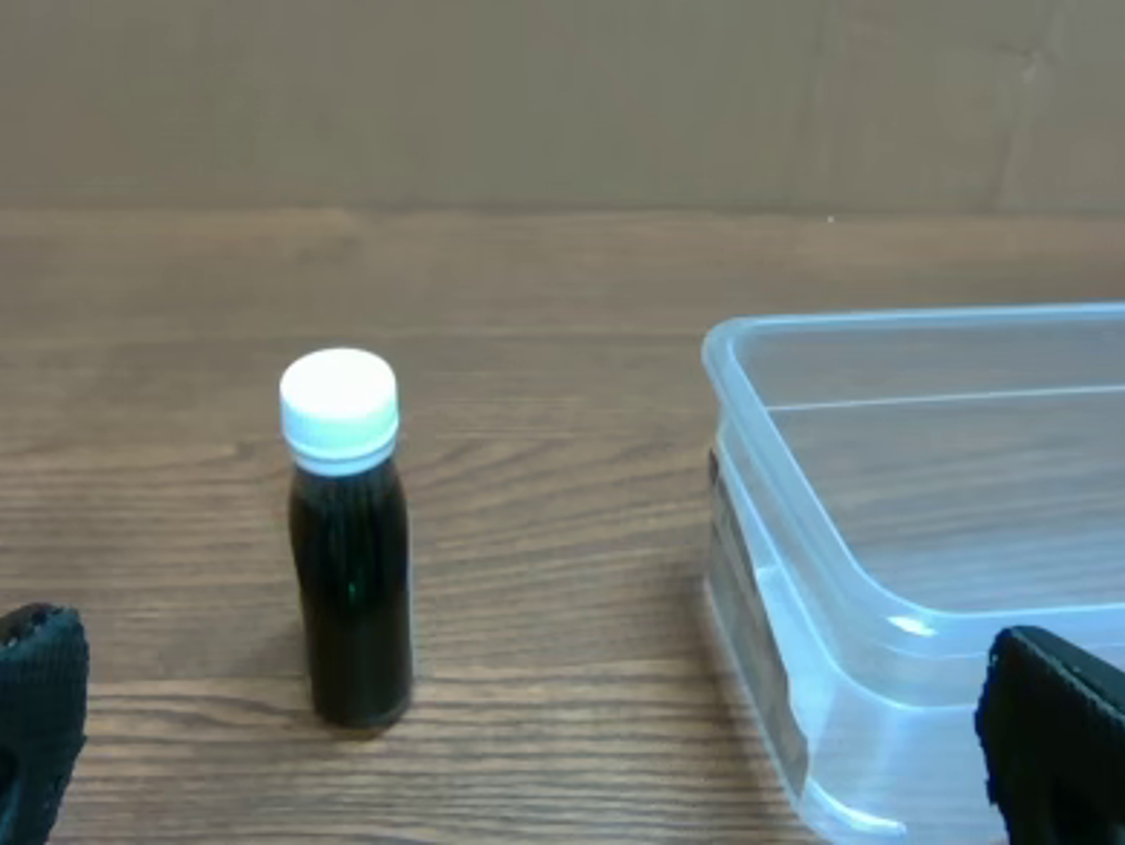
* **the dark bottle camera distance:** 23.5 cm
* **the dark bottle width across:** 3.0 cm
